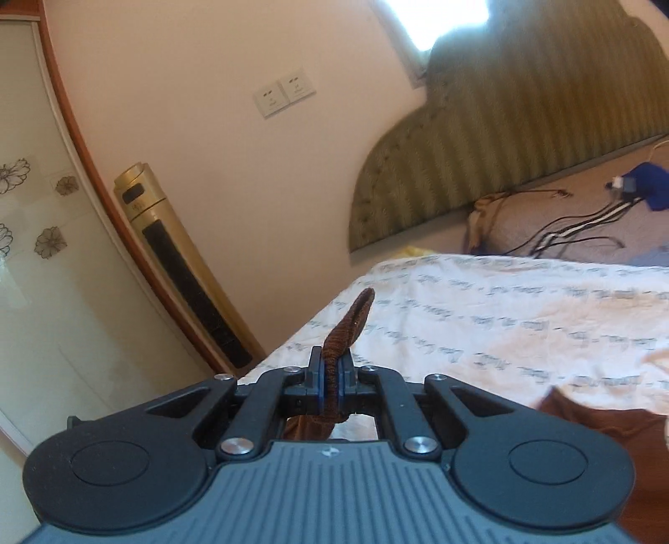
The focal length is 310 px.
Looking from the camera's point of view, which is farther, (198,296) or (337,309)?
(198,296)

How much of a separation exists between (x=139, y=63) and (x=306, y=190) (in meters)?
0.78

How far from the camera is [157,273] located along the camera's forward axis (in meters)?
1.10

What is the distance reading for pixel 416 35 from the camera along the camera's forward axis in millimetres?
719

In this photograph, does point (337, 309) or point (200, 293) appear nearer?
point (337, 309)

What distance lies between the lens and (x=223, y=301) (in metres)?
0.94

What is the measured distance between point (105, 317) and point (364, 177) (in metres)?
0.95

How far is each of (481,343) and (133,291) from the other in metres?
1.14

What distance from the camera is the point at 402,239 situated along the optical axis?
96.5 centimetres

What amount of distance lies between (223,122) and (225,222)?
0.32 metres

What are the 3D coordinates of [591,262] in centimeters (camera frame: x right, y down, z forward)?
(47.1, -3.6, 41.9)

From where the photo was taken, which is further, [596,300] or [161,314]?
[161,314]

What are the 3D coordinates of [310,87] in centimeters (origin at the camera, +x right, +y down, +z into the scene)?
(-6.1, -57.5, 79.6)

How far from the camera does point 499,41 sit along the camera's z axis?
634 mm

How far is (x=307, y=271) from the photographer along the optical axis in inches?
40.22

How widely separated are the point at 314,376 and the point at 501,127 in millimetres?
982

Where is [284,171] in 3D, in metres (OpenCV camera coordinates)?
(-0.142, -0.332, 0.896)

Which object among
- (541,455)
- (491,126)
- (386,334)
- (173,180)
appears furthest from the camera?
(173,180)

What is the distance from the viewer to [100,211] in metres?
0.91

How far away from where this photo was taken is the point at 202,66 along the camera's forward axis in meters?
0.75

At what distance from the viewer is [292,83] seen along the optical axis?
790 mm

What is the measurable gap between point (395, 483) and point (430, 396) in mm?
41

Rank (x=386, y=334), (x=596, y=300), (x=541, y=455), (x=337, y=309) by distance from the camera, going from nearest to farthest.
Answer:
(x=541, y=455), (x=596, y=300), (x=386, y=334), (x=337, y=309)
